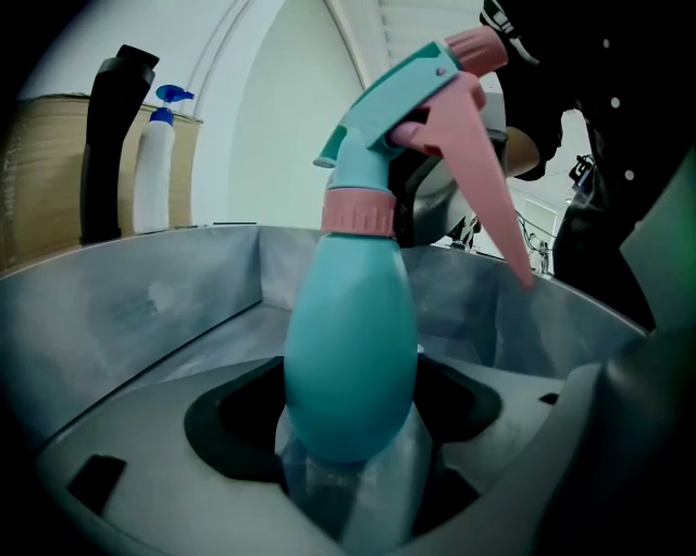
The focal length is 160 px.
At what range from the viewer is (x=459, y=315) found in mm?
193

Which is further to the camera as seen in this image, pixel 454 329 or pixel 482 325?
pixel 454 329

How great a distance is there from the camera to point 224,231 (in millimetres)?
174

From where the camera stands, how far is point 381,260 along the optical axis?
0.059m

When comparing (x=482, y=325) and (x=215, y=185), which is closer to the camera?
(x=482, y=325)

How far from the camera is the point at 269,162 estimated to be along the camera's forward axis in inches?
22.19

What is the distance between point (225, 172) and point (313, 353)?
40.2 centimetres

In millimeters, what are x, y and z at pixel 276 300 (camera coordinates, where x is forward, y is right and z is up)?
(261, -121, -41)

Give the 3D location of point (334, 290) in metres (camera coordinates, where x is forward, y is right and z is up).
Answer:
(0.057, -0.005, -0.005)

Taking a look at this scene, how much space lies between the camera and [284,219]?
2.503ft

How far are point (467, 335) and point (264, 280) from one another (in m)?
0.323

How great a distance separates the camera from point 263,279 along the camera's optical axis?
10.09 inches

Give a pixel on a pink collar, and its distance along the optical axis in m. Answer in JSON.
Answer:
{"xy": [360, 212], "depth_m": 0.057}

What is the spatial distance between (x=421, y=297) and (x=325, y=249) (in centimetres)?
17.6

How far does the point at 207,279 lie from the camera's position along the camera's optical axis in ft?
0.529

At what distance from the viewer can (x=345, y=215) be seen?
5.9cm

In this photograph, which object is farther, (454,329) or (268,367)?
(454,329)

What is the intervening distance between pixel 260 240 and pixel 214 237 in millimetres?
77
